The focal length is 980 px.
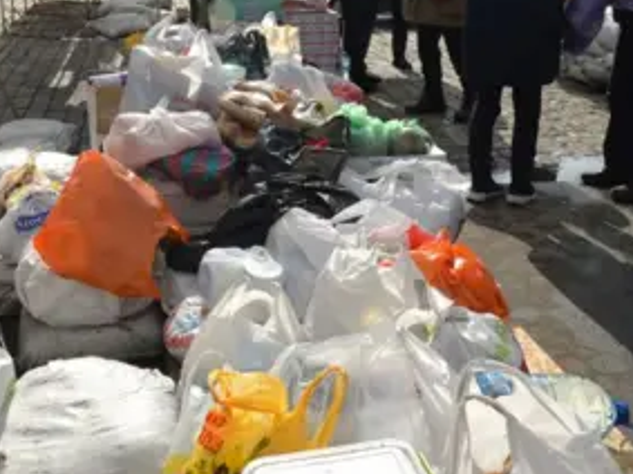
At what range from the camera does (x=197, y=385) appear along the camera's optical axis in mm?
2625

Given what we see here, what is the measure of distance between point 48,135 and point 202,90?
1138mm

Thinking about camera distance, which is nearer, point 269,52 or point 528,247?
point 528,247

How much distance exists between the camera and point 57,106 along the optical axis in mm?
7283

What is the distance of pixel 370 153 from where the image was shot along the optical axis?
15.7ft

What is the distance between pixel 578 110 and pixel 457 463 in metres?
5.81

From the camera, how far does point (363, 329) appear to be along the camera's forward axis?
9.38ft

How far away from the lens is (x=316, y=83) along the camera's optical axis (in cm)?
540

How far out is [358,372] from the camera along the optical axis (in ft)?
7.73

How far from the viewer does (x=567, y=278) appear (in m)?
4.49

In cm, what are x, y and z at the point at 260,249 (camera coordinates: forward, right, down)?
(347, -20, 4)

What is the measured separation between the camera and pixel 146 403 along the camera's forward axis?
2.60m

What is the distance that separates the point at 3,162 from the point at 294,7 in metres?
3.79

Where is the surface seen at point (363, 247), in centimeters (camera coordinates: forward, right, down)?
(321, 15, 3)

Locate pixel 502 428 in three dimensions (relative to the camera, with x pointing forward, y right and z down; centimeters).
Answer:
(212, 39, 40)

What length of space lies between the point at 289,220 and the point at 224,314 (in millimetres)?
832

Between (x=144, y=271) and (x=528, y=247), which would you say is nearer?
(x=144, y=271)

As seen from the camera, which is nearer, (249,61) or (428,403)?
(428,403)

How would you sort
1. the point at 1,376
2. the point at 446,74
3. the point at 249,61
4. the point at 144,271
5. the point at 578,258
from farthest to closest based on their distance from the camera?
1. the point at 446,74
2. the point at 249,61
3. the point at 578,258
4. the point at 144,271
5. the point at 1,376

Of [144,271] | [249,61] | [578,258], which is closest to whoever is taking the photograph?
[144,271]

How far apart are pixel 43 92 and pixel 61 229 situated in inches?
185

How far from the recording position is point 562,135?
6.81 metres

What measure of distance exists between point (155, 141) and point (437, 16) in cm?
313
